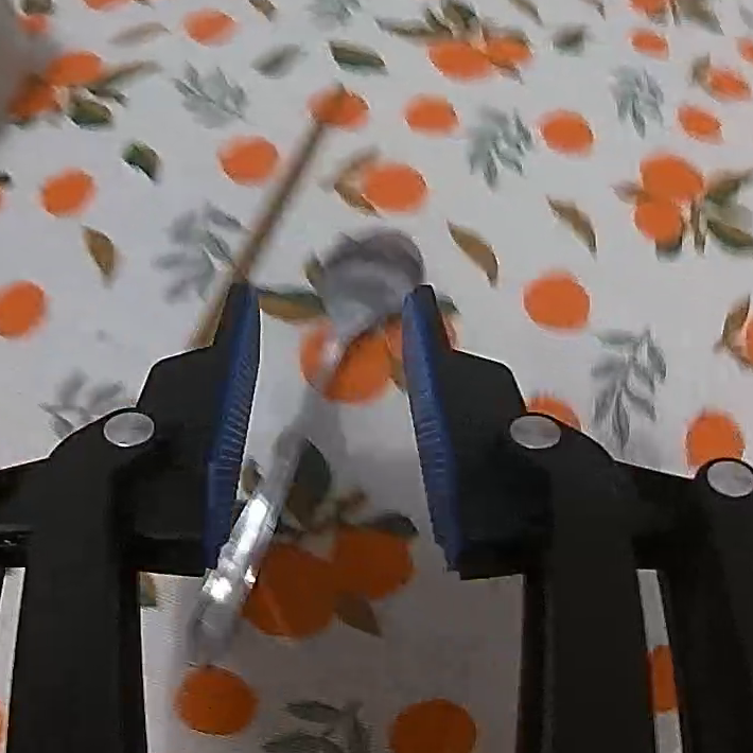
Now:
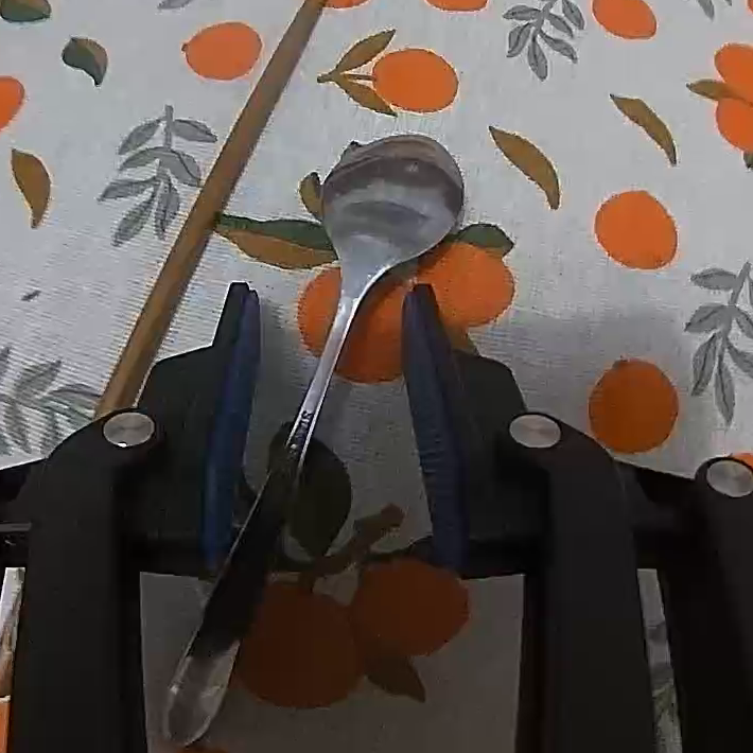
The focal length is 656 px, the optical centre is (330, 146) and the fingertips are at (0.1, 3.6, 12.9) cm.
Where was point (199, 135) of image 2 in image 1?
[230, 224]
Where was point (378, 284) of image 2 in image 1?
[358, 336]
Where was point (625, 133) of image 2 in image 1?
[555, 228]
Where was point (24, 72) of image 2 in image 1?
[93, 168]
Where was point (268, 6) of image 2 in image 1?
[285, 126]
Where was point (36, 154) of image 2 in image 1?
[105, 232]
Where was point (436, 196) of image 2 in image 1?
[403, 275]
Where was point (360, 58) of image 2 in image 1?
[353, 170]
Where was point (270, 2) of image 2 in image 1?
[286, 123]
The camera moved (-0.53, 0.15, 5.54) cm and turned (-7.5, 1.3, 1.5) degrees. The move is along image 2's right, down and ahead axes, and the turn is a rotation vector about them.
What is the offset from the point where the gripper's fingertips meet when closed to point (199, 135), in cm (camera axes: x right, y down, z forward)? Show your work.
In image 1: (230, 224)
Lens distortion: small
Without the rotation = (230, 224) rotated by (7.5, -1.3, -1.5) degrees = (216, 141)
Parallax in x = 216 - 199 = 17 px
Pixels from centre = 216 - 330 = -114 px
Depth = (focal length * move right - pixels from centre * move ahead) / parallax = (656 * (-0.53) - (-114) * 5.54) / 17 = (-347.68 - (-631.56)) / 17 = 283.88 / 17 = 16.7 cm
Right of the camera = (x - centre x) * depth / focal length = (199 - 330) * 16.7 / 656 = -3.3 cm
Down from the camera = (y - centre y) * depth / focal length = (135 - 146) * 16.7 / 656 = -0.3 cm
Offset = (right, down, depth) - fingertips = (-3.3, -0.3, 16.7) - (0.1, 3.6, 12.9) = (-3.4, -3.9, 3.8) cm
Would closing now pinch that exact spot? no
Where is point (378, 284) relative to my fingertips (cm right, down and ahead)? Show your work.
In image 1: (358, 336)
Lens distortion: too large to triangulate
Depth: about 13.4 cm
Right of the camera = (x - centre x) * depth / focal length = (378 - 330) * 13.4 / 656 = 1.0 cm
Down from the camera = (y - centre y) * depth / focal length = (284 - 146) * 13.4 / 656 = 2.8 cm
Offset = (right, down, depth) - fingertips = (1.0, 2.8, 13.4) - (0.1, 3.6, 12.9) = (0.9, -0.8, 0.5) cm
Would closing now pinch that exact spot? maybe
